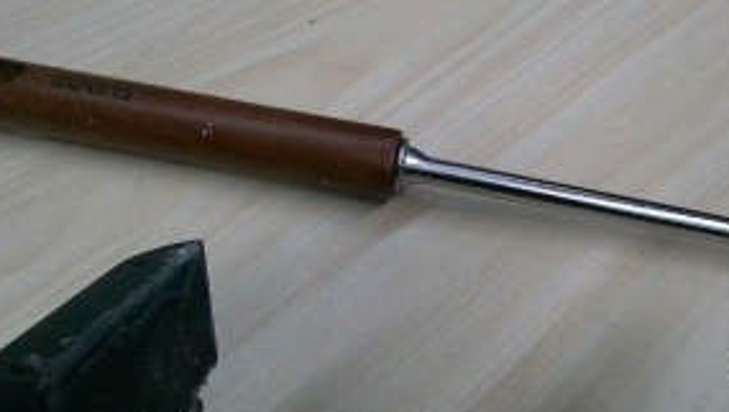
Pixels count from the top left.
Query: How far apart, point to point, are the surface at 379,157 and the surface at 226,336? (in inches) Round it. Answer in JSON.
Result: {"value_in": 2}
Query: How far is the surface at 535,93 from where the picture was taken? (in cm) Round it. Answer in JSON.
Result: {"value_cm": 17}
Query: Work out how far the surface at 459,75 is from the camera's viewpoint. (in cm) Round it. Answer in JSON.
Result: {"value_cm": 17}
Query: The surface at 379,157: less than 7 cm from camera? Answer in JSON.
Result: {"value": false}
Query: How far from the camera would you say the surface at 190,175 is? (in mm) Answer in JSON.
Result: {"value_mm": 155}
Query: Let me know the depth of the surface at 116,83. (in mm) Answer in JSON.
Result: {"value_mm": 152}
